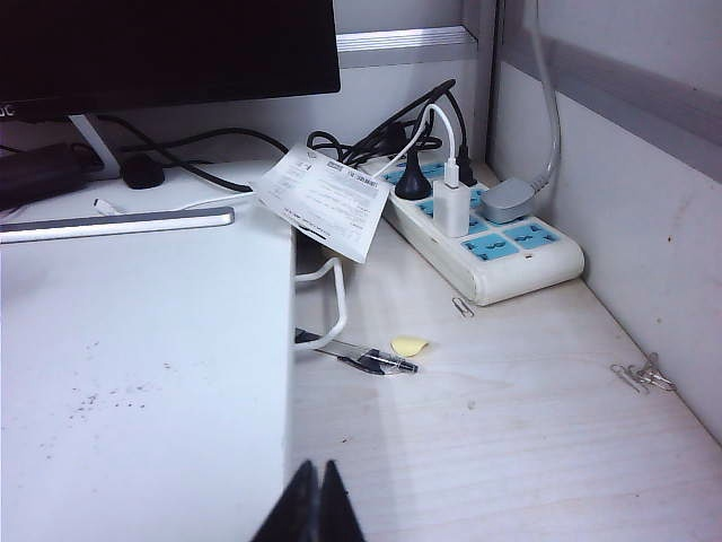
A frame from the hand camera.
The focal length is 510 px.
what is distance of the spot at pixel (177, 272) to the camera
Roughly 36.0 cm from the viewpoint.

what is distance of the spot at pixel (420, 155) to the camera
Roughly 58.9 cm from the viewpoint.

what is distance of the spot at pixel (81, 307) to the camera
Roughly 32.8 cm from the viewpoint.

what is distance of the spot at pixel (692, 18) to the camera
Roughly 29.1 cm from the viewpoint.

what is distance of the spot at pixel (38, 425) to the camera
Roughly 24.4 cm from the viewpoint.

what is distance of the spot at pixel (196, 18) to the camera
Roughly 39.0 cm from the viewpoint.

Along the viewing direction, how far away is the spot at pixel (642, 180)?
34.7 cm from the camera.

